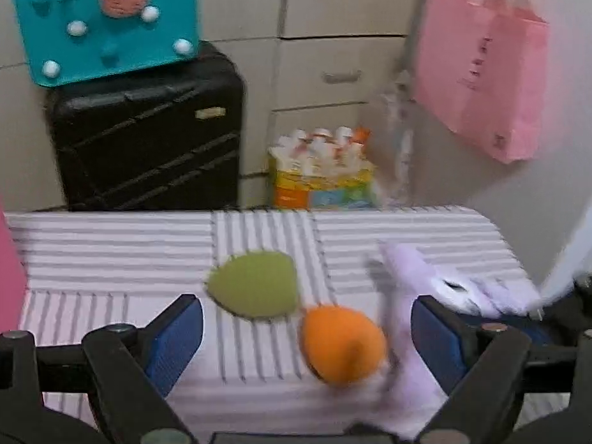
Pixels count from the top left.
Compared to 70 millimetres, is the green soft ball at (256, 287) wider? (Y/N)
N
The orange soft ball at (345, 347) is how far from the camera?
approximately 231 millimetres
